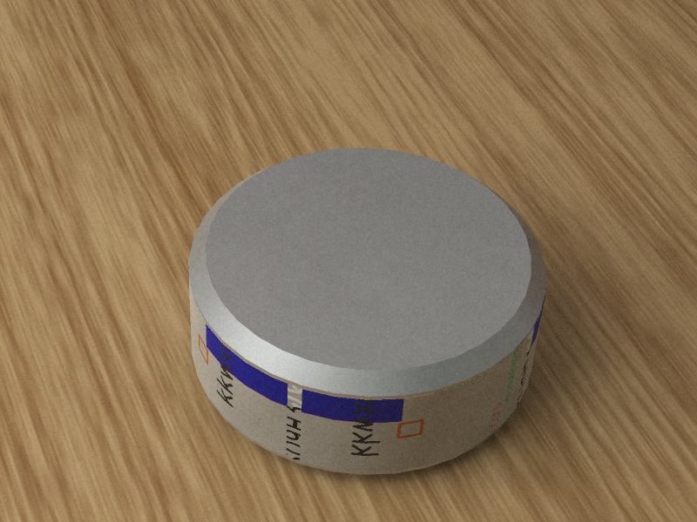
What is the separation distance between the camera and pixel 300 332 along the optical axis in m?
0.34

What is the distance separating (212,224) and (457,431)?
0.251 ft

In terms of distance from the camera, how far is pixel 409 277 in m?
0.35

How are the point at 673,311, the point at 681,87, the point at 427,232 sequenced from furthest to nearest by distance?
the point at 681,87 → the point at 673,311 → the point at 427,232

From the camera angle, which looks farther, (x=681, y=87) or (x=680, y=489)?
(x=681, y=87)

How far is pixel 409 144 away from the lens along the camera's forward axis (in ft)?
1.45

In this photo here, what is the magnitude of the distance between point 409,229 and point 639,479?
0.264ft

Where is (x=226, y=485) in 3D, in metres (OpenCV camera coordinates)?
(-0.028, 0.052, 0.347)

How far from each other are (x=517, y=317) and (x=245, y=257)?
0.212 feet

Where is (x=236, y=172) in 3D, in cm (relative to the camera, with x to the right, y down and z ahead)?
(-3.2, -2.5, 42.9)

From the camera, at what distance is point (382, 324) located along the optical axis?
33.8 cm

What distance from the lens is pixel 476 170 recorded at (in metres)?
0.43

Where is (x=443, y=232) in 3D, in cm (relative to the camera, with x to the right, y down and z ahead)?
(2.3, -0.7, 36.2)

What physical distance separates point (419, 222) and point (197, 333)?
0.06m

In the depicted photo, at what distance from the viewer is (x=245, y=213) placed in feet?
1.19

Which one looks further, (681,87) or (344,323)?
(681,87)

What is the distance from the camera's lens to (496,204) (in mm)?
370

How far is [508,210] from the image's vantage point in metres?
0.37

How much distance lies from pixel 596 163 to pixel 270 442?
0.481 feet

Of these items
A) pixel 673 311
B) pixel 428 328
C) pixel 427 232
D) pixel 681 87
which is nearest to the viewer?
pixel 428 328

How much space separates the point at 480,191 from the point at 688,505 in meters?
0.09

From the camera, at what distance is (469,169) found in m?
0.43
